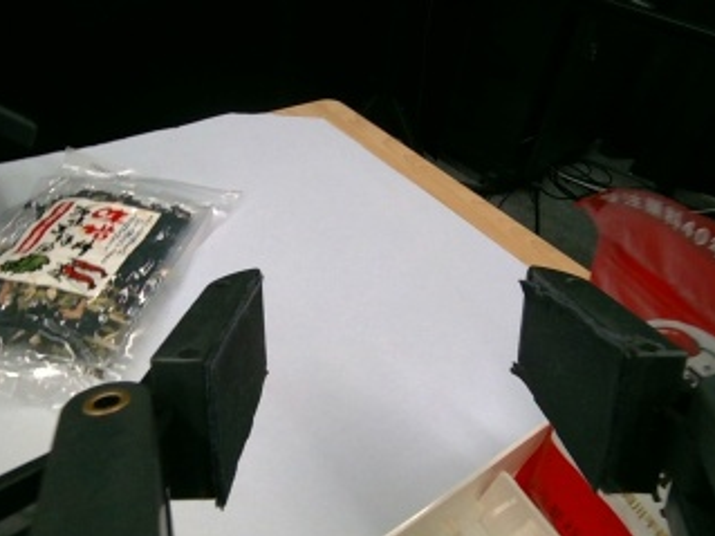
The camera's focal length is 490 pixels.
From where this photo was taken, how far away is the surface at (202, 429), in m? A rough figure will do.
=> About 0.07 m.
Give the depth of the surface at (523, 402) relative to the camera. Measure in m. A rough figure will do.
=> About 0.37 m.
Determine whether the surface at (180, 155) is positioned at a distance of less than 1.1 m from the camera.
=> Yep.
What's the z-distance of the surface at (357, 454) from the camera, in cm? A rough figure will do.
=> About 32 cm.
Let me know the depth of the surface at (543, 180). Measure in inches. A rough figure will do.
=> About 75 in.
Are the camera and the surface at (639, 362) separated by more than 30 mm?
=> Yep.
